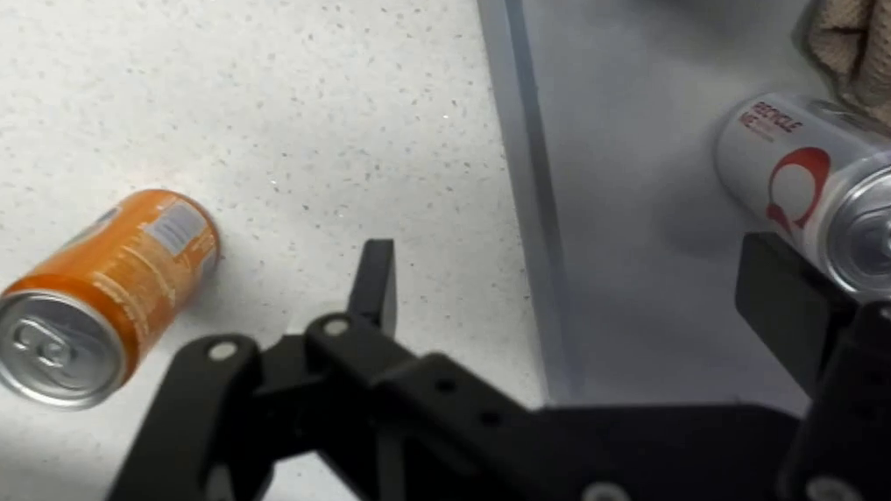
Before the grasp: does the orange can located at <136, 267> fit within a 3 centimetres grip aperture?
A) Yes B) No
B)

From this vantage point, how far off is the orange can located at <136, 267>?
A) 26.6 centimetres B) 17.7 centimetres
A)

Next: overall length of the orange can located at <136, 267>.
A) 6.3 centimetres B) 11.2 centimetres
B)

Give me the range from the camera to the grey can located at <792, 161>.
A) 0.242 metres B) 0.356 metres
A)

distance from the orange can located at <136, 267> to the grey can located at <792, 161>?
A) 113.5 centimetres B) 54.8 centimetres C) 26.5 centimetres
C)

